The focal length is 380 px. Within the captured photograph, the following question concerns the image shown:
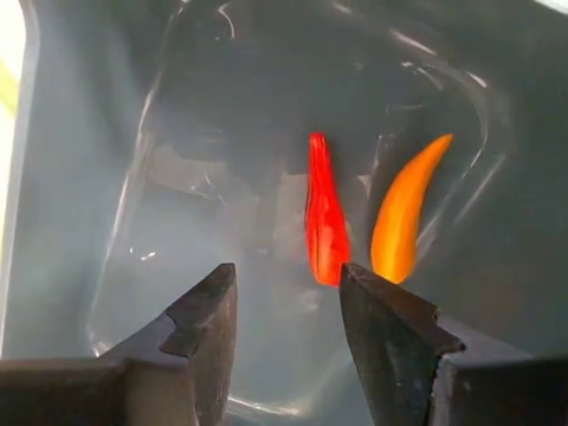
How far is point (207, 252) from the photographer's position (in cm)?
14.8

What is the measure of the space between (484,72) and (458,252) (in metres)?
0.062

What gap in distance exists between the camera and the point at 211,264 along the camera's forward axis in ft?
0.495

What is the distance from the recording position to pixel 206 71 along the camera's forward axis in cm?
11.9

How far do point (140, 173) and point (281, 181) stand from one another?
0.051 metres

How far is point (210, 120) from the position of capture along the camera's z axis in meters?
0.126

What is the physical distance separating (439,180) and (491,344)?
7.8cm

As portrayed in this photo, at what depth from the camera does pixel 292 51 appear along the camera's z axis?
116 mm

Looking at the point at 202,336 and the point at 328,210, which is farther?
the point at 328,210

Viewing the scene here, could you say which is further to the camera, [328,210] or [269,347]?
[269,347]

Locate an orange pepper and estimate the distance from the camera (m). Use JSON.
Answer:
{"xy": [405, 206], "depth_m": 0.131}

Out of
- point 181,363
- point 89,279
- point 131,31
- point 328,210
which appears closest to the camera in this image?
point 181,363

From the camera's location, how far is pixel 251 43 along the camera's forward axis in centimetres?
11.5

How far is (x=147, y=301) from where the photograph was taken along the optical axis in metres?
0.160

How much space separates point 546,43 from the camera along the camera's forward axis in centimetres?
11.6

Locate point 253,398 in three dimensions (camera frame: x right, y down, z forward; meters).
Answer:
(-0.015, 0.090, 0.185)

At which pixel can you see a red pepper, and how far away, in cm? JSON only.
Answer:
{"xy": [323, 225], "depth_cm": 13.0}

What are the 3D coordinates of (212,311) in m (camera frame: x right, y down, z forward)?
(-0.014, 0.019, 0.072)

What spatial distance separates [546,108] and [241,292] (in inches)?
4.80
